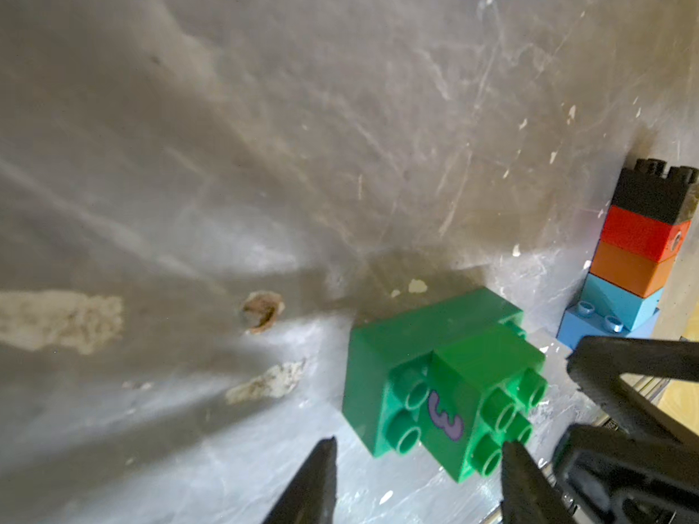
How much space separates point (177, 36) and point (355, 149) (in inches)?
1.57

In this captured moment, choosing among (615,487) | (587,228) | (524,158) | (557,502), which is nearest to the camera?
(557,502)

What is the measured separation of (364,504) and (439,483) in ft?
0.174

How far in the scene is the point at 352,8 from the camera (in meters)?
0.078

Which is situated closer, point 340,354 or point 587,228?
point 340,354

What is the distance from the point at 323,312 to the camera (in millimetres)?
106

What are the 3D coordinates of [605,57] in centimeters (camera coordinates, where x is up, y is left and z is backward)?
(7.6, -10.1, -13.1)

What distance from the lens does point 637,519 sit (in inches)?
4.12

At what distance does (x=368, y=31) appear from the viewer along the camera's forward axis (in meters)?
0.082

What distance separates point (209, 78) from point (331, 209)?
3.6 centimetres

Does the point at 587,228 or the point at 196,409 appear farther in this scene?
the point at 587,228

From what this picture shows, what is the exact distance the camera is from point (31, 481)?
0.084 metres

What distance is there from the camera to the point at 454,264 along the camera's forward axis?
0.129m

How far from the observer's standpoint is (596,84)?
0.443 ft

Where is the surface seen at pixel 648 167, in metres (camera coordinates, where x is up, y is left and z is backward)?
(0.046, -0.153, -0.168)

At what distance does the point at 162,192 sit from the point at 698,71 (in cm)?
27.5

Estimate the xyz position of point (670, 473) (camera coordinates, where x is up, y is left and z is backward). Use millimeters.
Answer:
(-51, -82, -85)

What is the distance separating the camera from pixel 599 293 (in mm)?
194

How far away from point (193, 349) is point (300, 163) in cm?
4.5

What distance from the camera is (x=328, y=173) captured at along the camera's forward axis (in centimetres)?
9.0

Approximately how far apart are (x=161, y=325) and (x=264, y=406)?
37 mm

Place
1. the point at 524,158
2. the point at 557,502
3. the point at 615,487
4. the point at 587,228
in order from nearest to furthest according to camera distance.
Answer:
the point at 557,502, the point at 615,487, the point at 524,158, the point at 587,228

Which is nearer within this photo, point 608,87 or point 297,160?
point 297,160
